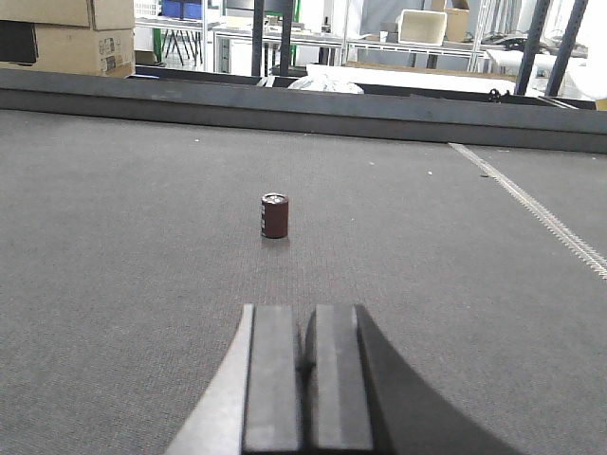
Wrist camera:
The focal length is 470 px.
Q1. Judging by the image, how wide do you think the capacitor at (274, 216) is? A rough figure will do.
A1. ~3 cm

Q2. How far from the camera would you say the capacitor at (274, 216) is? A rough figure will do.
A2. ~49 cm

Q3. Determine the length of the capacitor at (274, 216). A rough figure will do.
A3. ~5 cm

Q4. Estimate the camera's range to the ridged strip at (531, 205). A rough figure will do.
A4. ~65 cm

